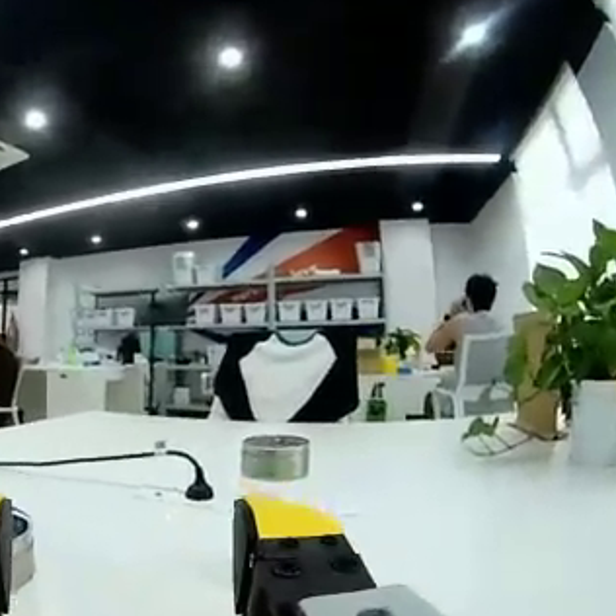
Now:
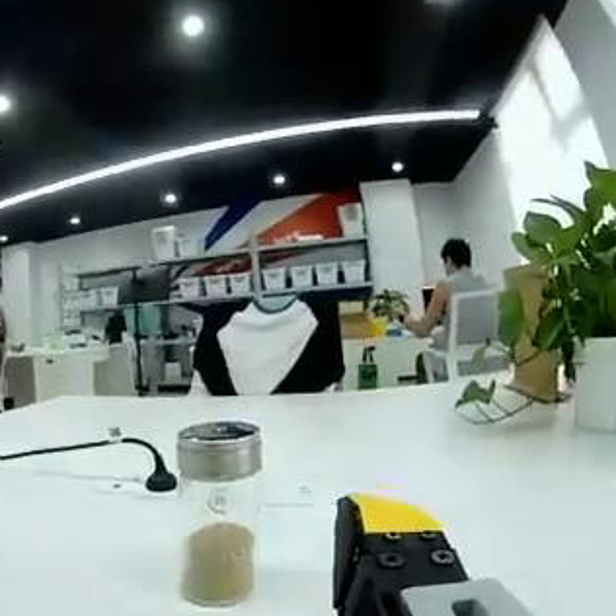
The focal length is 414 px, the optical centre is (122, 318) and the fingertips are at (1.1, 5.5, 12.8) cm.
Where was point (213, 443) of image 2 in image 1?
[273, 450]
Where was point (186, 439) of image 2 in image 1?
[251, 446]
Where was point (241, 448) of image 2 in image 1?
[294, 455]
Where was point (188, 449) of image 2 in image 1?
[252, 454]
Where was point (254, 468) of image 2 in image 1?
[302, 473]
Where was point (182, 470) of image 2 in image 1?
[242, 475]
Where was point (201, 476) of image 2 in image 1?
[261, 477]
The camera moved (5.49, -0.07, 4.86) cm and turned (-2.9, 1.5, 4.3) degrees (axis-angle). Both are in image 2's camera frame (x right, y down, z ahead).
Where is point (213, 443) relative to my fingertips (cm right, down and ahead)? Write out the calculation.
Same point in image 1: (273, 450)
Lens distortion: too large to triangulate
Estimated depth ≈ 22.9 cm
Right of the camera ≈ 5.3 cm
Down from the camera ≈ 7.3 cm
From the fingertips = (right, down, depth) - fingertips = (5.3, 7.3, 22.9) - (1.1, 5.5, 12.8) = (4.2, 1.8, 10.1) cm
Between the fingers? no
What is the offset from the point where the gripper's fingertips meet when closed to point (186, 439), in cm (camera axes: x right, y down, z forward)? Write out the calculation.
Same point in image 1: (251, 446)
Lens distortion: too large to triangulate
Estimated depth ≈ 24.1 cm
Right of the camera ≈ 3.9 cm
Down from the camera ≈ 7.3 cm
From the fingertips = (right, down, depth) - fingertips = (3.9, 7.3, 24.1) - (1.1, 5.5, 12.8) = (2.8, 1.8, 11.3) cm
Between the fingers? no
